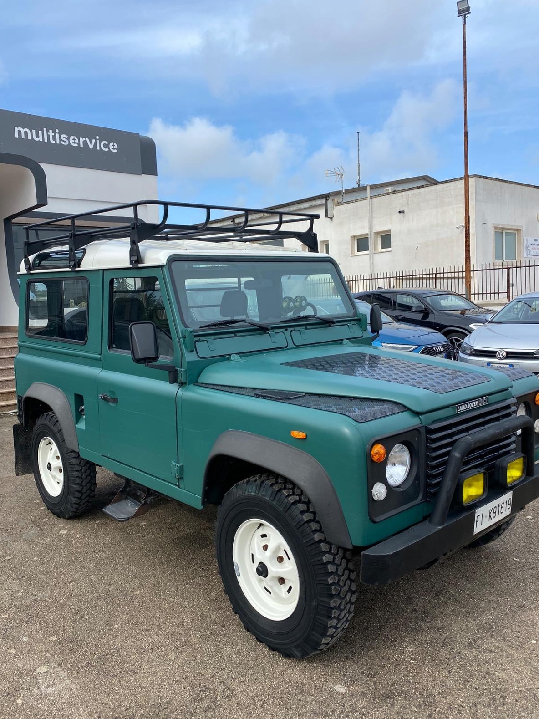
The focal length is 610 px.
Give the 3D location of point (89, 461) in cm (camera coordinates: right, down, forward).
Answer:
(-129, 73, 437)

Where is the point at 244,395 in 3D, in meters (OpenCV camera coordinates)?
(-0.13, 0.18, 3.11)

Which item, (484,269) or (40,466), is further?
(484,269)

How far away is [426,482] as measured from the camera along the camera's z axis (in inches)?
110

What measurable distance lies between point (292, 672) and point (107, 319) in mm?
2427

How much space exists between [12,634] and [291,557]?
1661 mm

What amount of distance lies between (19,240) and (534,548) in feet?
37.5

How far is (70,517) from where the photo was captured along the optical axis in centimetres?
478

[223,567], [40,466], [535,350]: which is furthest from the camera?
[535,350]

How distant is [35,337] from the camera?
16.5ft

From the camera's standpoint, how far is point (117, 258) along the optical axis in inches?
155

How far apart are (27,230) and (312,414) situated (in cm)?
337

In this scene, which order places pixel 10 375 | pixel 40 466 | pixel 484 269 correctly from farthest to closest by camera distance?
pixel 484 269 → pixel 10 375 → pixel 40 466

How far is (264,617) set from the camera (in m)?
3.00

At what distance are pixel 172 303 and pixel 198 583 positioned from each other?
1716mm

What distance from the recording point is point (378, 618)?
3270 mm

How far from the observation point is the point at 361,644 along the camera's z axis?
3049 millimetres

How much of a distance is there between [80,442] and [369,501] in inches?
100

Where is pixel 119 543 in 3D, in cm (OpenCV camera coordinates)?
(-108, 133, 440)

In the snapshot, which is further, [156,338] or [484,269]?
[484,269]

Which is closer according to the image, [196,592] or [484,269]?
[196,592]

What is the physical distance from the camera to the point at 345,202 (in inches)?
1044

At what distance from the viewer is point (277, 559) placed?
296 centimetres
